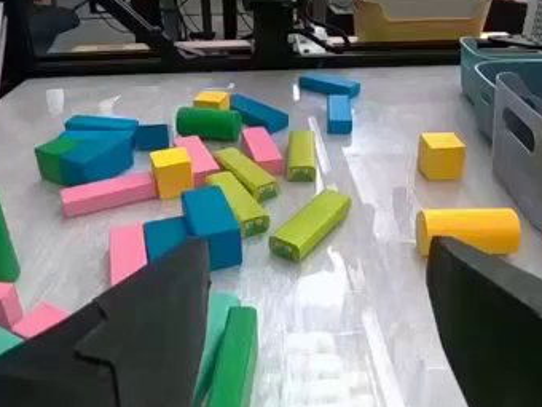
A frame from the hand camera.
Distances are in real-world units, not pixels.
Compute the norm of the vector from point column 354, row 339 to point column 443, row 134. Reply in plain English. The actual distance between point column 354, row 339 and point column 443, row 134 is close to 227 millimetres.
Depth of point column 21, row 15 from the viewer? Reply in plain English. The z-distance from the camera to point column 21, row 15 is 675 millimetres.
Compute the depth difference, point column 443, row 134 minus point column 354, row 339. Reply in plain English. The range offset of point column 443, row 134 beyond point column 354, row 339 is 151 millimetres.
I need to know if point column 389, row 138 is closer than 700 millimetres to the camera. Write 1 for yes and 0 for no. 1
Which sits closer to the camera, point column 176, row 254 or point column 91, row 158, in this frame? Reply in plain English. Depth-wise, of point column 176, row 254 and point column 91, row 158, the nearer is point column 176, row 254.
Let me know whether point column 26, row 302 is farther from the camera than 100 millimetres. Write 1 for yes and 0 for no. 1
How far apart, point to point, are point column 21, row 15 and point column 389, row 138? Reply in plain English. The direct distance between point column 21, row 15 and point column 389, row 138 works out to 515 millimetres.
